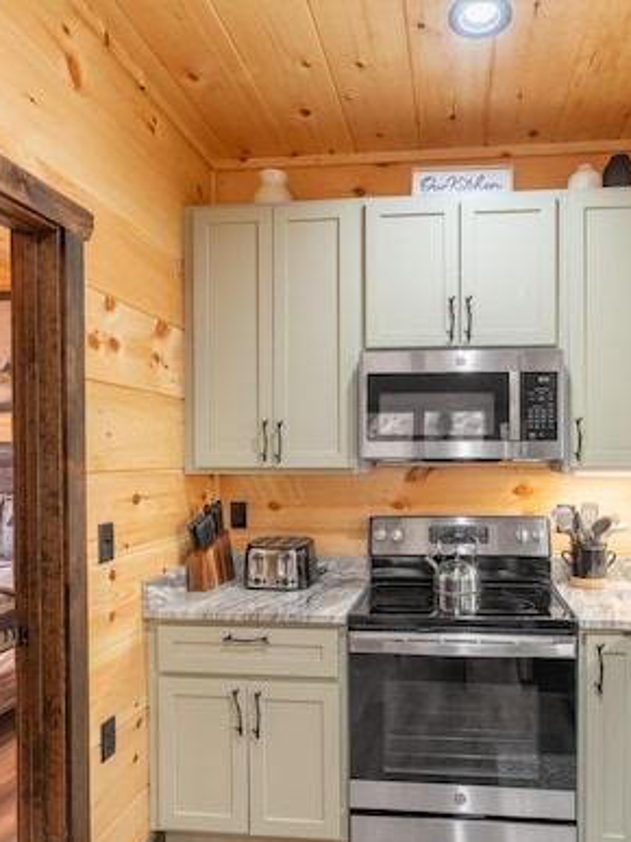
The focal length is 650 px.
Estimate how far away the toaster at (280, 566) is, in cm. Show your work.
Edge pixels: (243, 563), (317, 563)
Actual size ≈ 27.5 cm
Size in the image = 317 - 243 = 74 px
Depth = focal length · actual size / size in the image = 650 · 27.5 / 74 = 241.6 cm
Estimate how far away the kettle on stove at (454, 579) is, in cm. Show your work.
Edge pixels: (455, 543), (455, 616)
Actual size ≈ 24.8 cm
Size in the image = 616 - 543 = 73 px
Depth = focal length · actual size / size in the image = 650 · 24.8 / 73 = 220.8 cm
